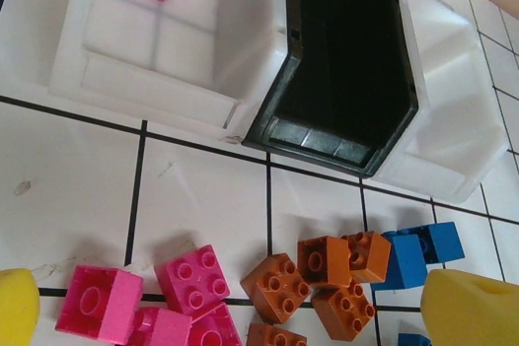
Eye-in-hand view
the magenta brick seen at (103, 296) lateral position vs fingertips ... Left by 0.059 metres
the orange brick seen at (276, 289) left-right relation to gripper ... Right
gripper approach distance the magenta brick seen at (103, 296) ... 0.065 metres
L/R offset from the gripper to the pink brick seen at (192, 282) ... Left by 0.019 metres
Wrist camera up/down from the tool axis toward the magenta brick seen at (103, 296) ... Down
